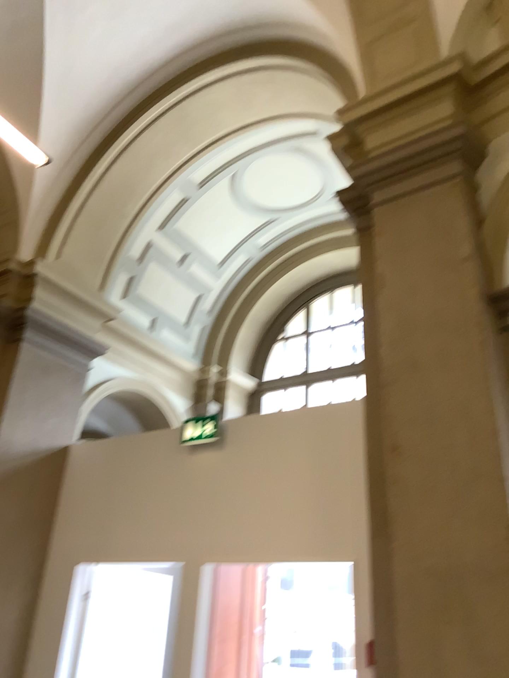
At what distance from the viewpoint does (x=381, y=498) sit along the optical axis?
2.88 meters

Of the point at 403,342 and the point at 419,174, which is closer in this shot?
the point at 403,342

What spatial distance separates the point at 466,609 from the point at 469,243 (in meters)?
1.79

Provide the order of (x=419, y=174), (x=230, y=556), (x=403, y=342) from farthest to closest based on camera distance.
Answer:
(x=230, y=556) > (x=419, y=174) > (x=403, y=342)

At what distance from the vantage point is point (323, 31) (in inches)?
167

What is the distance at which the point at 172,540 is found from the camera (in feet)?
14.8

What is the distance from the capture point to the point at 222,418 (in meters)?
4.75

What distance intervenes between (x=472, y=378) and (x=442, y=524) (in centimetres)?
69

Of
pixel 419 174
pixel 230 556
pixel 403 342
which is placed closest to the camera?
pixel 403 342

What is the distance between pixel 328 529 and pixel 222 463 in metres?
1.08

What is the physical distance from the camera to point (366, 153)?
364cm

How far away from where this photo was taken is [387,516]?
2793mm

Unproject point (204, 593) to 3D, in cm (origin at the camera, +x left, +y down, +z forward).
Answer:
(38, 190, 419)

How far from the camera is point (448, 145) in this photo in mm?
3311

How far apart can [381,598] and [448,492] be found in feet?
2.08

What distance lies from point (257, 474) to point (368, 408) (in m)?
1.45

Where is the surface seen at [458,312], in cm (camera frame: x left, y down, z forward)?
(-103, -13, 287)

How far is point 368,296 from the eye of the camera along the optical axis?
11.4 feet

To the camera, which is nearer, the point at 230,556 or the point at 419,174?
the point at 419,174

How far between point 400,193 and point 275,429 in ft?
6.58

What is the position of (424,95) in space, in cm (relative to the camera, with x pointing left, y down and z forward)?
(-108, -155, 360)

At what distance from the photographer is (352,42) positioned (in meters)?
4.12
